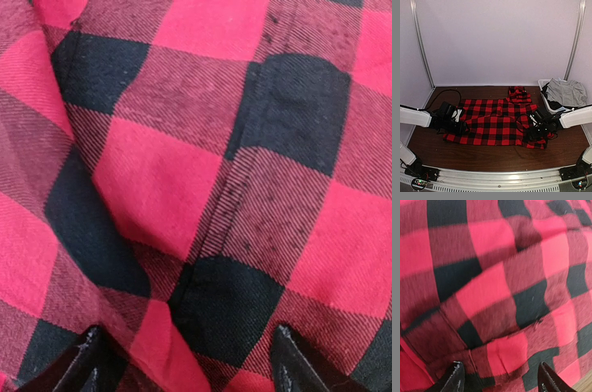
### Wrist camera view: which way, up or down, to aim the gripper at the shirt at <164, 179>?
Up

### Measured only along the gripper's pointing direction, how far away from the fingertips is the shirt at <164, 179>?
2.4 cm

